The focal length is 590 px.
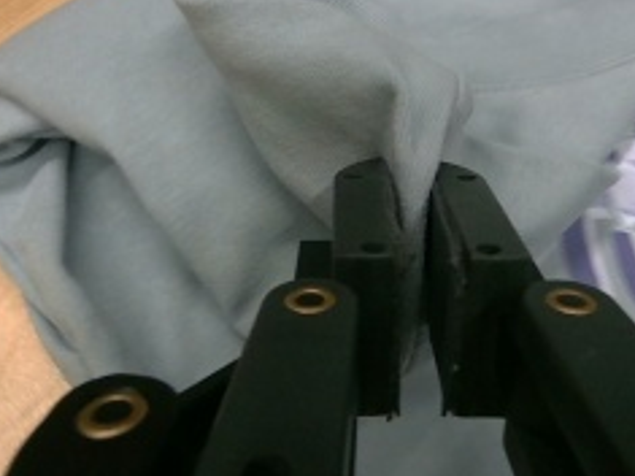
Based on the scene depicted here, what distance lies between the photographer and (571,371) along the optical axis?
6.1 centimetres

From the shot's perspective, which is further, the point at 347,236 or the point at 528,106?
the point at 528,106

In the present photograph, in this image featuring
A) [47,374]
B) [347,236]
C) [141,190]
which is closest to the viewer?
[347,236]

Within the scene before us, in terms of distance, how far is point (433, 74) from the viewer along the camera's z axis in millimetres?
100

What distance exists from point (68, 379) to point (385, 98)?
79mm

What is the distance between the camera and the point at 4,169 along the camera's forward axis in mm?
125

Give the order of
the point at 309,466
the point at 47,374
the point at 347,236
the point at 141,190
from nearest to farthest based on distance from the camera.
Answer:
the point at 309,466 < the point at 347,236 < the point at 141,190 < the point at 47,374

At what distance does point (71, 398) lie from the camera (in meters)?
0.065

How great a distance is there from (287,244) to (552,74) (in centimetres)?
7.0

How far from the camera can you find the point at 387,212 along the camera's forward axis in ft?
0.282

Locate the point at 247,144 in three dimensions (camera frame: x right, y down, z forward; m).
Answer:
(-0.013, -0.017, 0.109)

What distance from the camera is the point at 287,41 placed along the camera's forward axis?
0.094 meters

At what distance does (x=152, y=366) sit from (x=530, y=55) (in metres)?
0.102

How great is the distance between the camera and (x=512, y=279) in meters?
0.076

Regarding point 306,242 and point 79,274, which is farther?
point 79,274

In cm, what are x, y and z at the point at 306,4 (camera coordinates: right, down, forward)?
(-0.2, -3.9, 9.7)

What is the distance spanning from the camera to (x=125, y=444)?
0.193ft

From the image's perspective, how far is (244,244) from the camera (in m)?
0.103

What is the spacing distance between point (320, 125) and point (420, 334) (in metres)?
0.039

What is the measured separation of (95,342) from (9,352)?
0.035m

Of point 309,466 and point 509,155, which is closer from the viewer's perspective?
point 309,466

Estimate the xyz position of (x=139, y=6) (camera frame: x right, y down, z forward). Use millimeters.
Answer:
(-36, -46, 118)

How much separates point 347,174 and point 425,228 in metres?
0.016
